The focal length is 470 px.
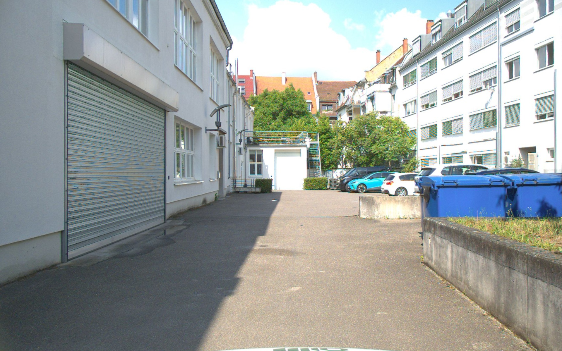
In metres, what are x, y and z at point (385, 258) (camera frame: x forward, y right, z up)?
(7.94, 1.68, -1.38)

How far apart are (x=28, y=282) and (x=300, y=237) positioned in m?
5.94

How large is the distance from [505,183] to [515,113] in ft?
89.7

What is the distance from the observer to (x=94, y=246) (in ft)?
29.7

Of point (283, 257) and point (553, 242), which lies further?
point (283, 257)

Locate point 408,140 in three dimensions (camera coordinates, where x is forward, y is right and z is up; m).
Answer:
(49.06, 12.72, 3.16)

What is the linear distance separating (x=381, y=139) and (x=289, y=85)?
32.1 m

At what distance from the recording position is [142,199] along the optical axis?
12092 mm

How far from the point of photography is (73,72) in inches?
321

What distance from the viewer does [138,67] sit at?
34.7 ft

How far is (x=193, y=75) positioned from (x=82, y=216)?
41.5 ft

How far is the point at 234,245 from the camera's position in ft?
33.0

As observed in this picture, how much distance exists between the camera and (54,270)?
23.9 feet

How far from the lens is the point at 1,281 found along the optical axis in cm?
619

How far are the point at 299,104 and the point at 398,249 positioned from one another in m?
67.5

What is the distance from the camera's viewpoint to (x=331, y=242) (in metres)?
10.2

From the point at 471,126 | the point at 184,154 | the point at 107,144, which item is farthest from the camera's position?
the point at 471,126

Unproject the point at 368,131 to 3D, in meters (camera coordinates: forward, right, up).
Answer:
(51.65, 9.00, 4.28)

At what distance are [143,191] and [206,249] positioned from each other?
3445 mm

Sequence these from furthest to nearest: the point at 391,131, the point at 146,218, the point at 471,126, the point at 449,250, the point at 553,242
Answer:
the point at 391,131, the point at 471,126, the point at 146,218, the point at 449,250, the point at 553,242

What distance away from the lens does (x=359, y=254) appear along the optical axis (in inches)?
330

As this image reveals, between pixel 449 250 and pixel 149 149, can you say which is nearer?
pixel 449 250

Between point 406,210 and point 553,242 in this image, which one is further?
point 406,210
